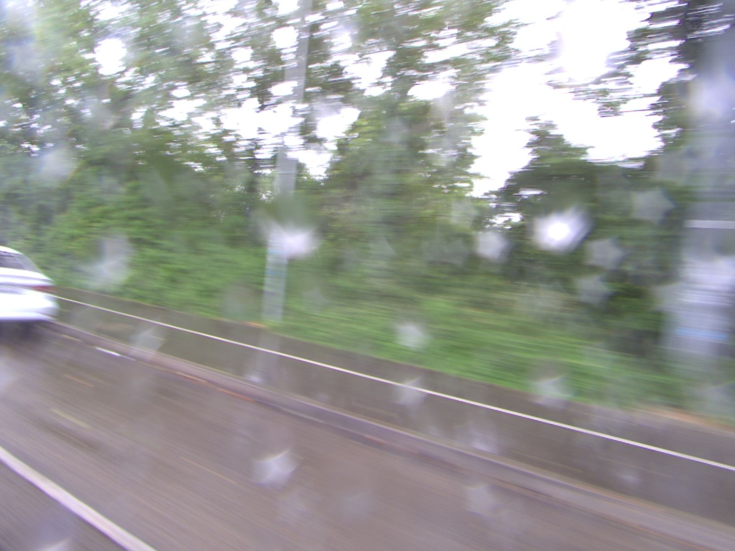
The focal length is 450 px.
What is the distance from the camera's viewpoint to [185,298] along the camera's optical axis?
452 inches

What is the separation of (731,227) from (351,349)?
6.73 metres

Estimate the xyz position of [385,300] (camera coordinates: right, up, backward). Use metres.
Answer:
(0.37, -0.48, -9.27)

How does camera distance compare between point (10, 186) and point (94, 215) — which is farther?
point (10, 186)

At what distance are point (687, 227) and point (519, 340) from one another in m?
3.64

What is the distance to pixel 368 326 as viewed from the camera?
8.93m

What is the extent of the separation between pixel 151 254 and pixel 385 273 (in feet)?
23.9

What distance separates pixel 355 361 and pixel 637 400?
469 centimetres

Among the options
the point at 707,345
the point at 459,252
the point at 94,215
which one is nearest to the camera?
the point at 707,345

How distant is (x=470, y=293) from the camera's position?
8961 millimetres

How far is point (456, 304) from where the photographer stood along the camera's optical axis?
859cm

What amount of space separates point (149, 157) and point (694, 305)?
17000mm

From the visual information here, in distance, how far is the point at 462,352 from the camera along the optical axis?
314 inches

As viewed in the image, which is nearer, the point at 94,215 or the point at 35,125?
the point at 94,215

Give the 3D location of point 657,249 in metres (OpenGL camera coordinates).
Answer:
(5.00, 0.43, -7.95)

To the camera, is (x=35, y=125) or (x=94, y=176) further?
(x=35, y=125)

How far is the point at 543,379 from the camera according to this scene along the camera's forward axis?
7163 mm

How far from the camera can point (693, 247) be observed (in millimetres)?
7390

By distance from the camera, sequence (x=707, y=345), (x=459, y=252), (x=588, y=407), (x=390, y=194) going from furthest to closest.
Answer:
(x=459, y=252)
(x=390, y=194)
(x=707, y=345)
(x=588, y=407)

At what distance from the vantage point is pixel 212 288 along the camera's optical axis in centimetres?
1212

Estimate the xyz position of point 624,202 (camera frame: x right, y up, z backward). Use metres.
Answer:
(4.29, 1.16, -7.68)

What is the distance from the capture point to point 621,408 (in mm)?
6719

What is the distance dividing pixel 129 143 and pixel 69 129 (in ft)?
18.0
